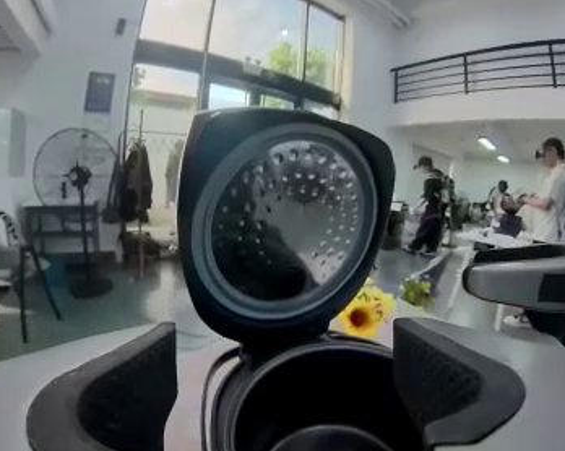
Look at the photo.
Range to point (65,304) in feet? Reply in plain English.
Somewhere near 5.3 feet.
Give the depth of point (203,325) relative to the camera. [feet] Reply in plain English.
Somewhere near 5.8 feet.
I need to know which is nearer the camera, point (245,390) or point (117,5). Reply in plain English.
Point (245,390), it seems.
Any idea how far point (203,325) is from point (77,227) in feet? Reply in plain English.
Close to 5.8 feet.
does point (455,119) sit closer to the lens than point (210,315) does
Answer yes or no.
No.
Judging from the image, how far is point (117,5) from point (210,315) in feet? Reply in plain English.
My estimate is 11.8 feet.
how far is it point (245,390) to point (455,119)
[feet] Reply in plain English.
Estimated: 16.3 feet.
From this vantage point, how far off is point (77,227) in feet? Reply in plain English.
7.1 feet, roughly.
